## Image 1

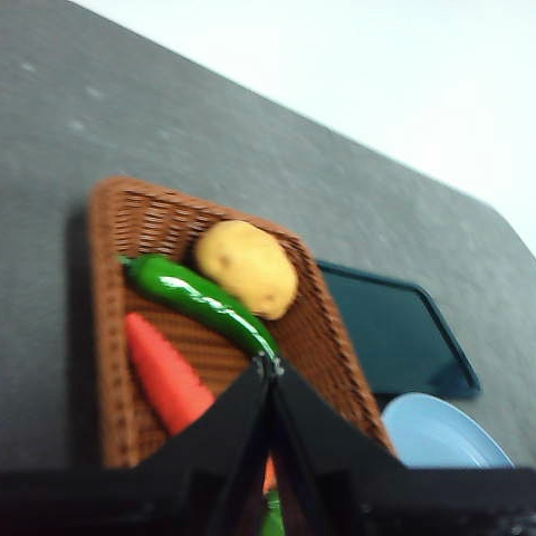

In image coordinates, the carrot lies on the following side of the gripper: left.
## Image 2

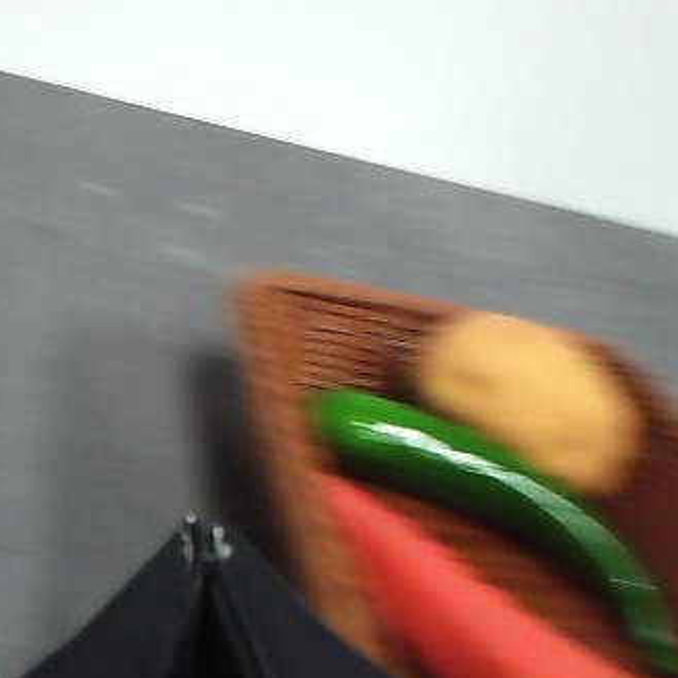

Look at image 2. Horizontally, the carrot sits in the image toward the right.
